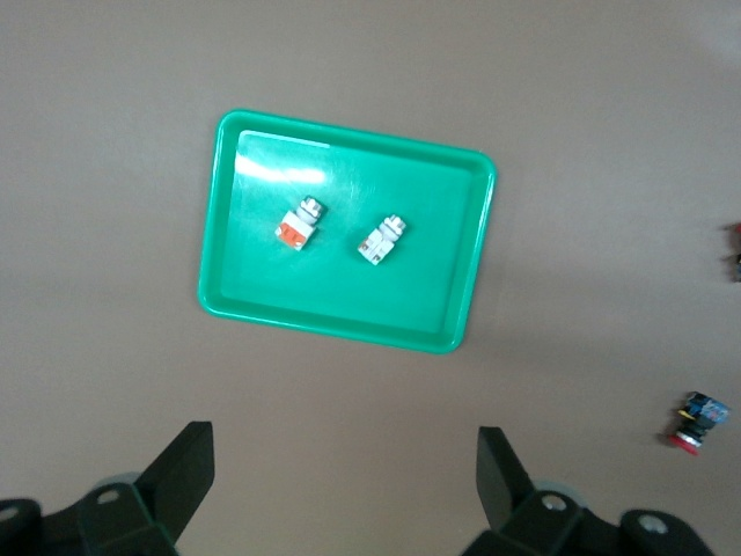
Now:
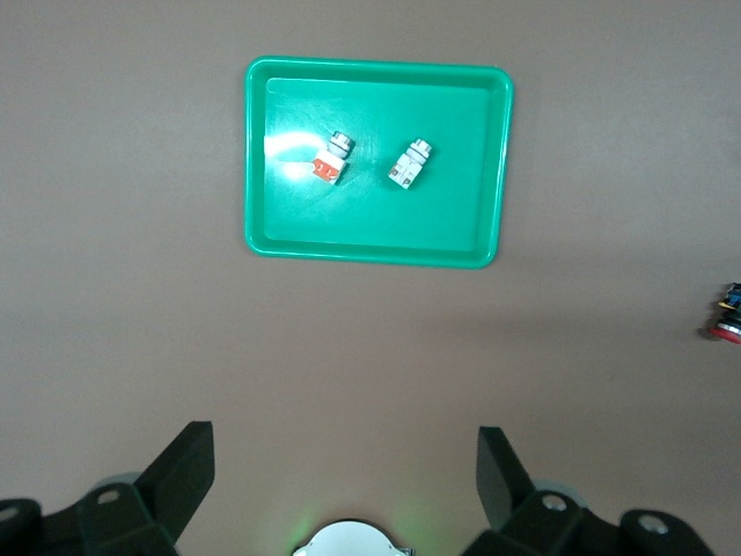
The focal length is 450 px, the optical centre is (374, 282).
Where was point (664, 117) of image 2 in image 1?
[641, 221]
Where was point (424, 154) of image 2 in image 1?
[397, 232]
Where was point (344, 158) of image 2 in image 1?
[313, 224]
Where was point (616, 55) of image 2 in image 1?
[600, 154]
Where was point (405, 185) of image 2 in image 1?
[375, 262]
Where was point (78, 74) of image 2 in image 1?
[33, 99]
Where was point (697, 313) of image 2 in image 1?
[657, 418]
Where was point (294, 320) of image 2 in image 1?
[242, 385]
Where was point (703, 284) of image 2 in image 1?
[665, 390]
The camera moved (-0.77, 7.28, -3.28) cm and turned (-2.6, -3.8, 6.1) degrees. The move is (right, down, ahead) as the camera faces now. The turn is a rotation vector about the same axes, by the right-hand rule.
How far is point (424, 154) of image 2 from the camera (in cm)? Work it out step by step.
Same point in image 1: (397, 232)
Lens distortion: small
Corrected for the turn = (397, 232) rotated by (2.6, 3.8, -6.1) degrees = (421, 207)
Disparity in y = 207 − 154 = 53 px
Pixels from centre = 207 − 282 = -75 px
Depth = (focal length × move down − pixels from centre × move ahead) ÷ disparity = (450 × 7.28 − (-75) × (-3.28)) ÷ 53 = (3276 − 246) ÷ 53 = 3030 ÷ 53 = 57.2 cm
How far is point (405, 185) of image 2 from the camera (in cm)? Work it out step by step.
Same point in image 1: (375, 262)
Lens distortion: small
Corrected for the turn = (375, 262) rotated by (2.6, 3.8, -6.1) degrees = (402, 240)
Disparity in y = 240 − 185 = 55 px
Pixels from centre = 240 − 282 = -42 px
Depth = (focal length × move down − pixels from centre × move ahead) ÷ disparity = (450 × 7.28 − (-42) × (-3.28)) ÷ 55 = (3276 − 137.76) ÷ 55 = 3138.24 ÷ 55 = 57.1 cm
